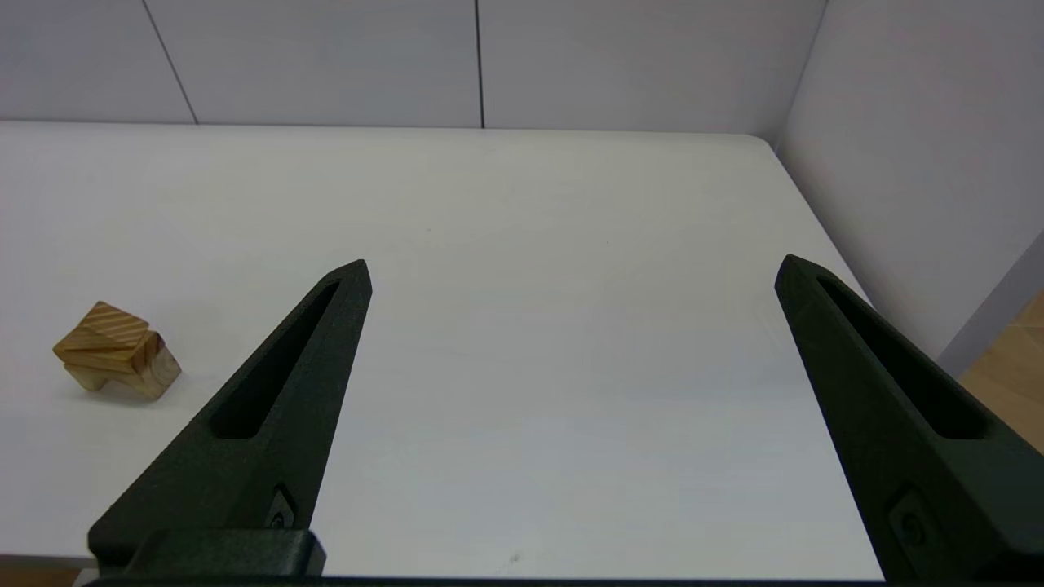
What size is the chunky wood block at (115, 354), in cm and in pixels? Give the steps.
True span ≈ 7.2 cm
Edges: (81, 321), (158, 397)
Span in pixels = √((158 - 81)² + (397 - 321)²) = 108 px
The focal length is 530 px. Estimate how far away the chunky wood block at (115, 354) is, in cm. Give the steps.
Distance from the camera = focal length × true span / span in pixels = 530 × 7.2 / 108 = 35.3 cm
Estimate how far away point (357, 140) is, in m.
0.687
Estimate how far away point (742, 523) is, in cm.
30.4
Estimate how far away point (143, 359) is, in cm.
35.6
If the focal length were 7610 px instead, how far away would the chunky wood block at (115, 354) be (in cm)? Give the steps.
Distance from the camera = focal length × true span / span in pixels = 7610 × 7.2 / 108 = 507.3 cm
